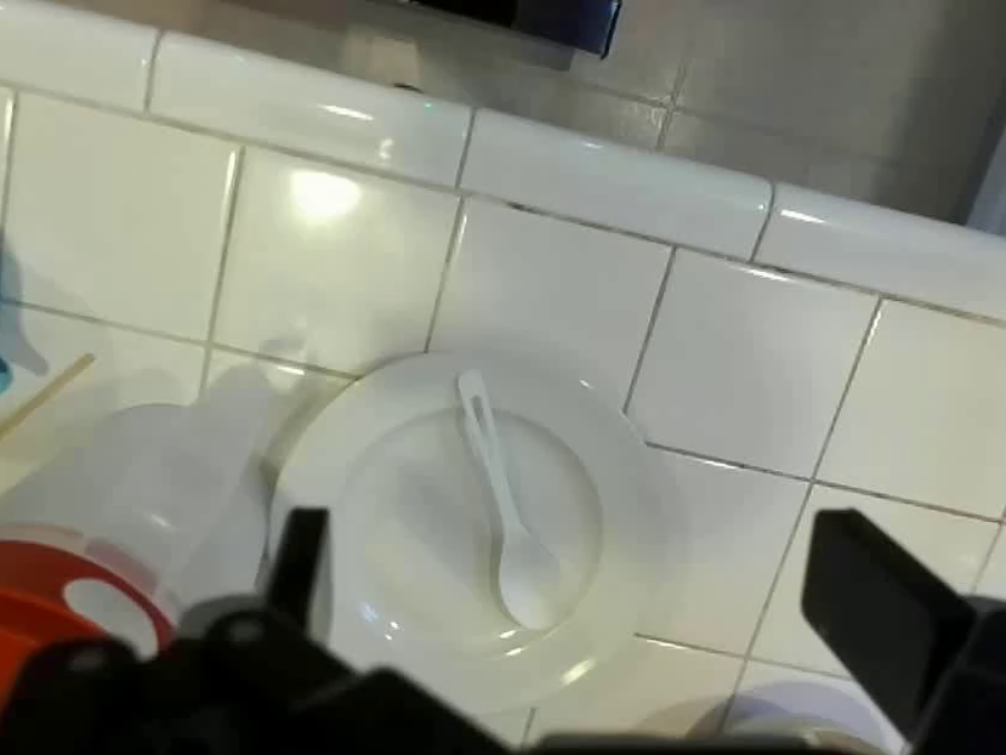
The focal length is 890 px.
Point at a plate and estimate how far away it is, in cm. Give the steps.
Pixel: (380, 465)
Edge pixels: (290, 456), (648, 593)
Apparent size = √((648 − 290)² + (593 − 456)²) = 383 px
True size ≈ 20.9 cm
Distance from the camera = focal length × true size ÷ apparent size = 890 × 20.9 ÷ 383 = 48.6 cm
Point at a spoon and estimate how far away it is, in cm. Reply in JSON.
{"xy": [530, 568], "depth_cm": 48.2}
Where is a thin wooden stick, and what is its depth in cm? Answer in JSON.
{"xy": [1, 429], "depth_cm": 48.0}
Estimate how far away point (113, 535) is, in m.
0.290
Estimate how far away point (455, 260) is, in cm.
45.6
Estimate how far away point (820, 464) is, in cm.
48.3
